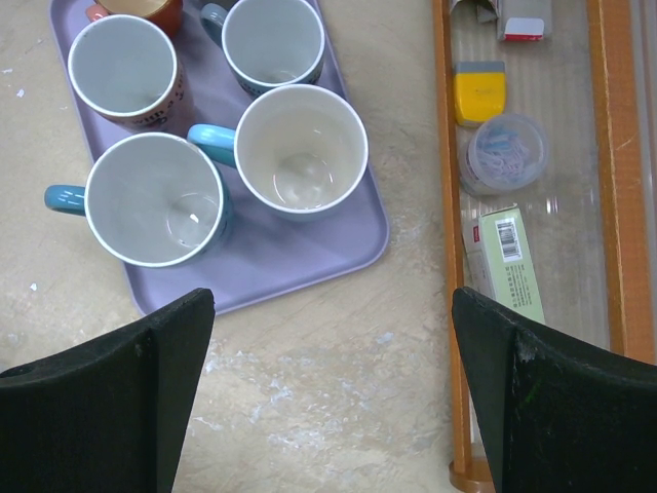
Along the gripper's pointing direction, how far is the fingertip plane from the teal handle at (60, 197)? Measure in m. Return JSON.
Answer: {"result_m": 0.101}
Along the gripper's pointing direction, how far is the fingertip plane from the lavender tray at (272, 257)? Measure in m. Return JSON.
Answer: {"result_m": 0.132}
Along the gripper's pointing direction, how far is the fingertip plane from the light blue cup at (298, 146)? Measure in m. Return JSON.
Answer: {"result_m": 0.190}
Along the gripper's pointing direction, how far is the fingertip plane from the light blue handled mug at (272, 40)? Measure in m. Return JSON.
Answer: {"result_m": 0.236}
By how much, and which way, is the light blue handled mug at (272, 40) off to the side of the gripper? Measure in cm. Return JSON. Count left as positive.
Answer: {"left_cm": 4.7}
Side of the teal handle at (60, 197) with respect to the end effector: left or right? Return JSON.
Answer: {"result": "left"}
